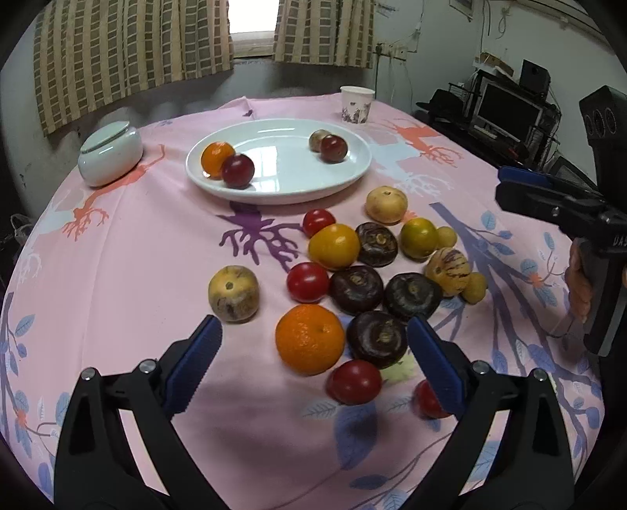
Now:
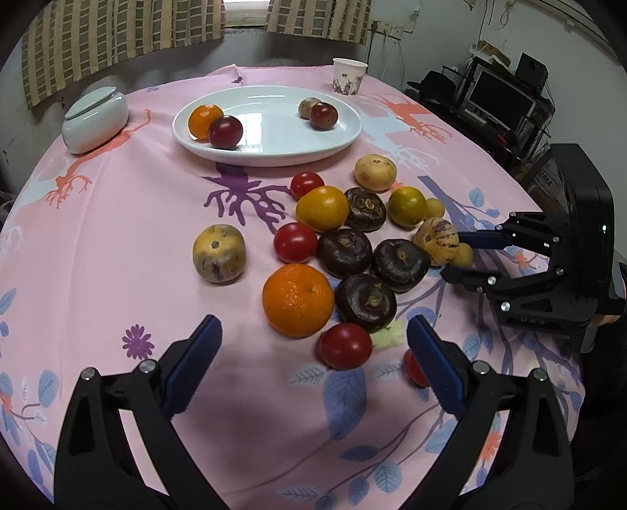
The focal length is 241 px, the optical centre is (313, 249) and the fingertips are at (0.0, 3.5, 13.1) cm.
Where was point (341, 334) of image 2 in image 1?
[351, 371]
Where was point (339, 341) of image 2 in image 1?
[350, 377]
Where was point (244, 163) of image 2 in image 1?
[256, 202]
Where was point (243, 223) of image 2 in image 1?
[257, 262]
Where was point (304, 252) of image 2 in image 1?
[316, 292]
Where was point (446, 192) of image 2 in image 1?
[458, 218]
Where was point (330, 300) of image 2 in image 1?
[341, 338]
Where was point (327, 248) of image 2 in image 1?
[338, 287]
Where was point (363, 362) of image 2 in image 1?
[373, 397]
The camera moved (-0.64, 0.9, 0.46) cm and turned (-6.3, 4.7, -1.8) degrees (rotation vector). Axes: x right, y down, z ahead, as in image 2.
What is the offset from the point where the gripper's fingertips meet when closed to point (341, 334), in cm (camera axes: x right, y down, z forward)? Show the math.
In image 1: (351, 371)
Lens distortion: too large to triangulate
Depth ≈ 13.0 cm
Right of the camera ≈ 1.6 cm
Down from the camera ≈ 4.8 cm
From the fingertips = (right, down, depth) - fingertips = (1.6, 4.8, 13.0) - (0.0, 3.5, 13.1) = (1.6, 1.3, -0.1) cm
Would the fingertips close on that exact spot? maybe
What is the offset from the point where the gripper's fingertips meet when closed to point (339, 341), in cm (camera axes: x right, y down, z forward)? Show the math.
In image 1: (350, 377)
Lens distortion: too large to triangulate
Depth ≈ 12.8 cm
Right of the camera ≈ 1.5 cm
Down from the camera ≈ 5.2 cm
From the fingertips = (right, down, depth) - fingertips = (1.5, 5.2, 12.8) - (0.0, 3.5, 13.1) = (1.5, 1.7, -0.3) cm
Would the fingertips close on that exact spot? maybe
